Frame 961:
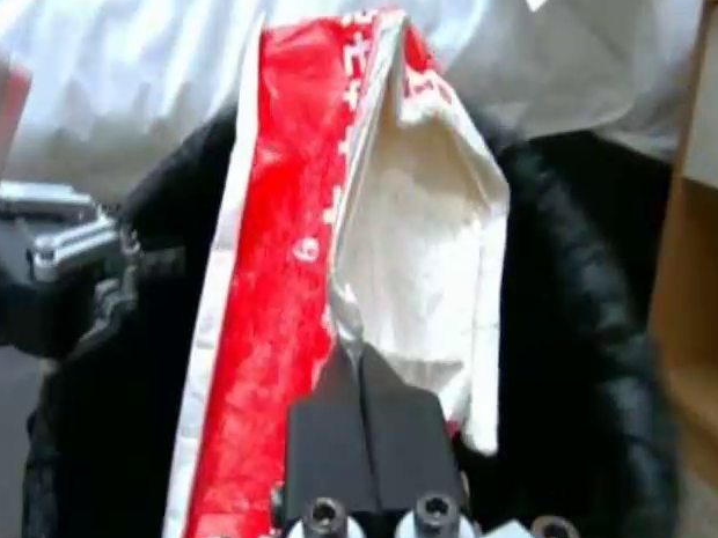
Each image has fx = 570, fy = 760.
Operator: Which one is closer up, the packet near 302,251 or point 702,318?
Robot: the packet near 302,251
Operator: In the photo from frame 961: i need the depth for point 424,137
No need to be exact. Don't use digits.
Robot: eighteen centimetres
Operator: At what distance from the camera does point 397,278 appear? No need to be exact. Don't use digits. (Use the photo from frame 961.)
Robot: seventeen centimetres
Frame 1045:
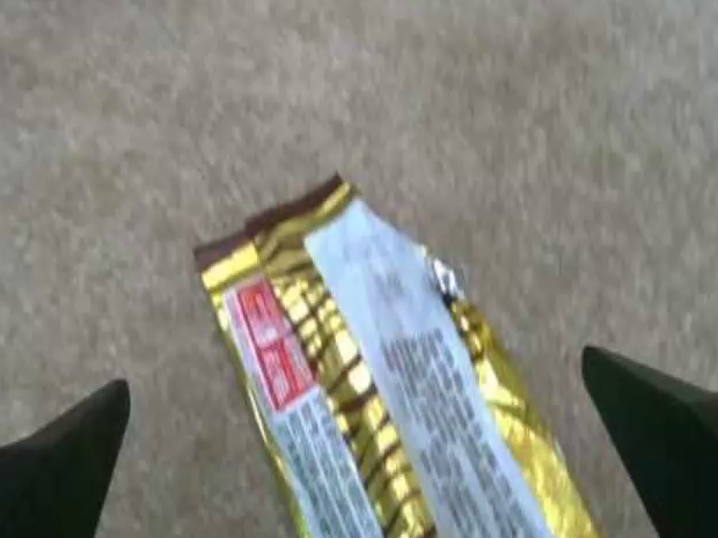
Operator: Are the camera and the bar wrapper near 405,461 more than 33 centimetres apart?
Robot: nope
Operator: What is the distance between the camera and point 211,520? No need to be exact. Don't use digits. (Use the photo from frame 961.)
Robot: fifteen centimetres
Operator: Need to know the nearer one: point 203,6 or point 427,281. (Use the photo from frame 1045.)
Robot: point 427,281
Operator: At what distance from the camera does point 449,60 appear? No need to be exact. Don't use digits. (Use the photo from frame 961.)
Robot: sixty-one centimetres
